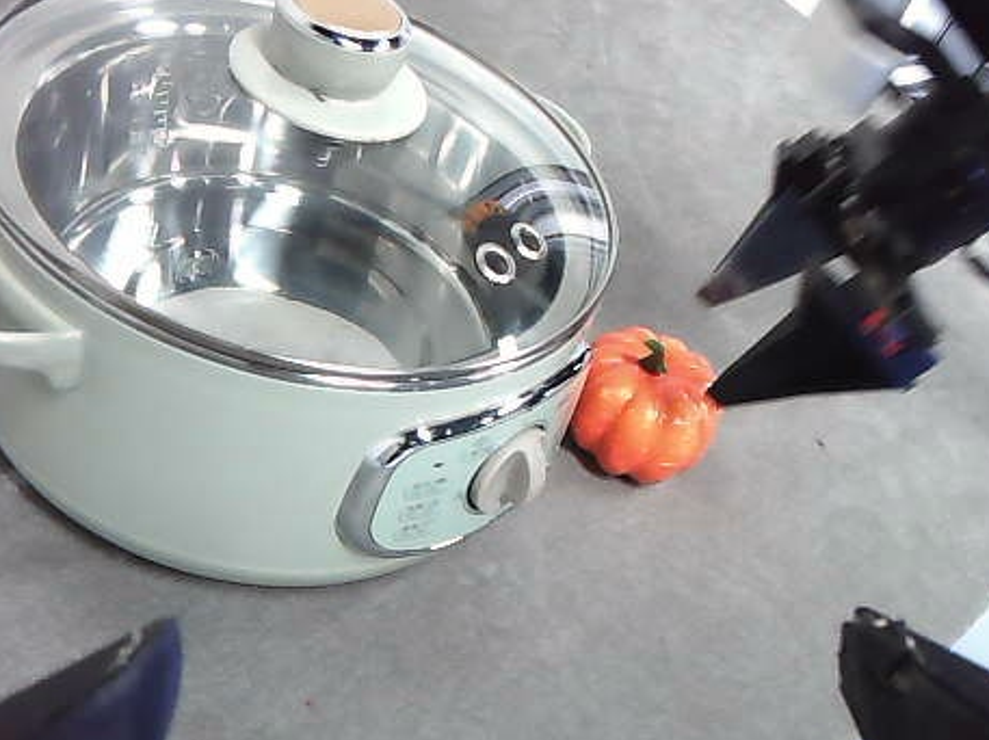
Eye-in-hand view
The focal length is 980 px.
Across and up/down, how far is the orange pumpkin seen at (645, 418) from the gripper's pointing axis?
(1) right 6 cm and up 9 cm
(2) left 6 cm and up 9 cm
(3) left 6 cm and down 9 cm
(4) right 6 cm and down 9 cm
4
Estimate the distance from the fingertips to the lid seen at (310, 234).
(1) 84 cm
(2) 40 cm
2
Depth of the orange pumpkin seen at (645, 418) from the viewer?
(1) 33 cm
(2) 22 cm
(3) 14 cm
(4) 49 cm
4
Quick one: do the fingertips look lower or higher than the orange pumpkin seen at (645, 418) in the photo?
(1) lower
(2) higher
1
